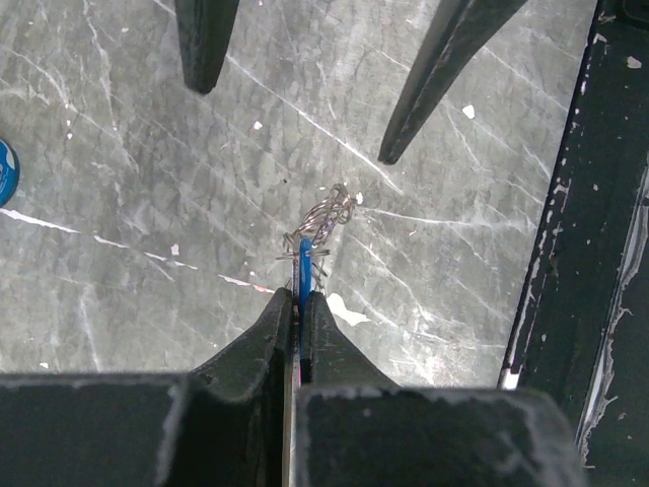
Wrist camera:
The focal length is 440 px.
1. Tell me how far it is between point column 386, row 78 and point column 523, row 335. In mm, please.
Roughly 215 mm.
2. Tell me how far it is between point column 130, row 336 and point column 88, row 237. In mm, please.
Roughly 80 mm.
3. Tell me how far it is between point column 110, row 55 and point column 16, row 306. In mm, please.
Roughly 204 mm.
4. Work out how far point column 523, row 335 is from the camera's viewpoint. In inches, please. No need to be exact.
Depth: 12 in.
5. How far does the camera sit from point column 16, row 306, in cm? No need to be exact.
The camera is 32 cm from point column 16, row 306.
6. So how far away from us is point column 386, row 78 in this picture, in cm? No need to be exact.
Estimated at 33 cm.
